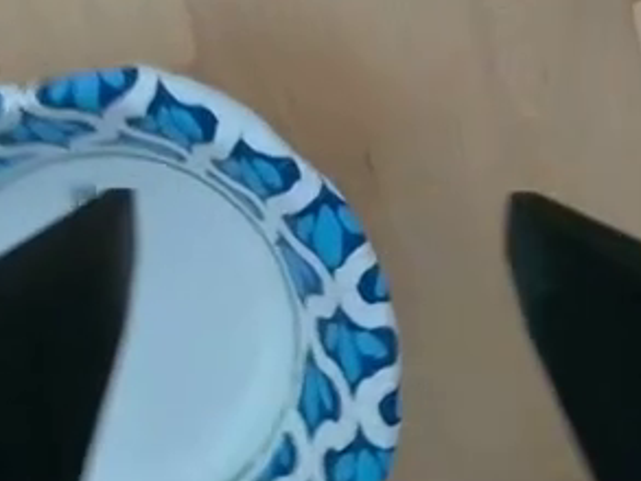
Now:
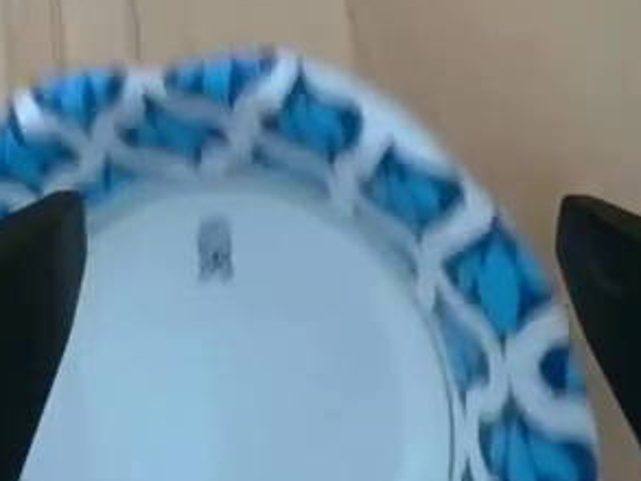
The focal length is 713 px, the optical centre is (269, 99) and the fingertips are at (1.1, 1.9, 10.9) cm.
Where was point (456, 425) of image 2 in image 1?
[299, 317]
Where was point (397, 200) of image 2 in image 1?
[246, 176]
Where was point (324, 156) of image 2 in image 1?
[184, 144]
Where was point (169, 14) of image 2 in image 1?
[9, 0]
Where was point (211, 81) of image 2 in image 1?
[81, 97]
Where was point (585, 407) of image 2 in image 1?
[389, 307]
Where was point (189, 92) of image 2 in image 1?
[62, 106]
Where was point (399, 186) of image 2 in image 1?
[248, 168]
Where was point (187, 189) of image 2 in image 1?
[57, 161]
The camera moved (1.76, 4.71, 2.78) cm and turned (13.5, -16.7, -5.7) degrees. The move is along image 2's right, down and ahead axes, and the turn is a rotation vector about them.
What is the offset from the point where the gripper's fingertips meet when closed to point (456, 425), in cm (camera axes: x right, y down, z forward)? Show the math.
Match in image 1: (299, 317)
Lens distortion: small
With the camera's turn undone = (299, 317) rotated by (-13.5, 16.7, 5.7) degrees = (497, 553)
Disparity in y = 553 − 425 = 128 px
Pixels from centre = 553 − 99 = 454 px
Depth = (focal length × move down − pixels from centre × move ahead) / disparity = (713 × 4.71 − 454 × 2.78) / 128 = (3358.23 − 1262.12) / 128 = 2096.11 / 128 = 16.4 cm
Right of the camera = (x − centre x) × depth / focal length = (456 − 269) × 16.4 / 713 = 4.3 cm
Down from the camera = (y − centre y) × depth / focal length = (425 − 99) × 16.4 / 713 = 7.5 cm
From the fingertips = (right, down, depth) − fingertips = (4.3, 7.5, 16.4) − (1.1, 1.9, 10.9) = (3.2, 5.6, 5.5) cm
If I closed now, would that point be between the fingertips? no
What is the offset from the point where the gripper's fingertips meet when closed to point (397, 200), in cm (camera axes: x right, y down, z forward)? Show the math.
Match in image 1: (246, 176)
Lens distortion: small
With the camera's turn undone = (246, 176) rotated by (-13.5, 16.7, 5.7) degrees = (446, 368)
Disparity in y = 368 − 200 = 168 px
Pixels from centre = 368 − 99 = 269 px
Depth = (focal length × move down − pixels from centre × move ahead) / disparity = (713 × 4.71 − 269 × 2.78) / 168 = (3358.23 − 747.82) / 168 = 2610.41 / 168 = 15.5 cm
Right of the camera = (x − centre x) × depth / focal length = (397 − 269) × 15.5 / 713 = 2.8 cm
Down from the camera = (y − centre y) × depth / focal length = (200 − 99) × 15.5 / 713 = 2.2 cm
From the fingertips = (right, down, depth) − fingertips = (2.8, 2.2, 15.5) − (1.1, 1.9, 10.9) = (1.7, 0.3, 4.6) cm
If I closed now, would that point be between the fingertips? no
